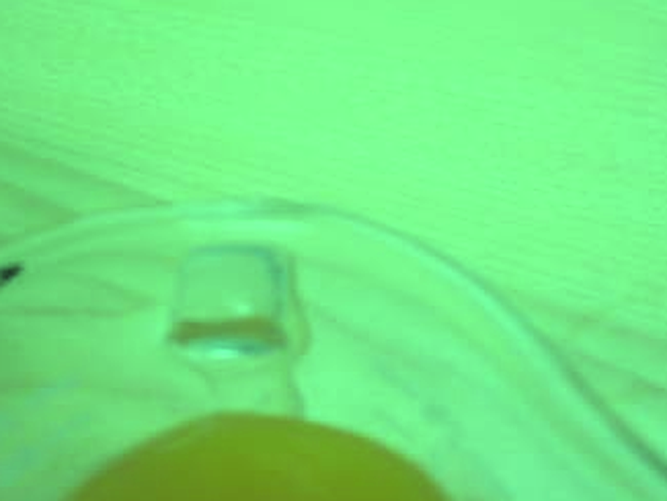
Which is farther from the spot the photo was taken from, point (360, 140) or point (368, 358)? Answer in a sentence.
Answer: Point (360, 140), it's more distant.
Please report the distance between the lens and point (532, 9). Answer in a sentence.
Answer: Its depth is about 216 mm.
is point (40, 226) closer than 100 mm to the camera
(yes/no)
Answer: No
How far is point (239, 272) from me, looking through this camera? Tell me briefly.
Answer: 167 mm.
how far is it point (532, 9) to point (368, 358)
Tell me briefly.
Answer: About 104 mm apart.
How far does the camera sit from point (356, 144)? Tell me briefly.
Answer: 186 mm from the camera.
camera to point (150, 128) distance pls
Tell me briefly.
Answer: Looks like 197 mm.
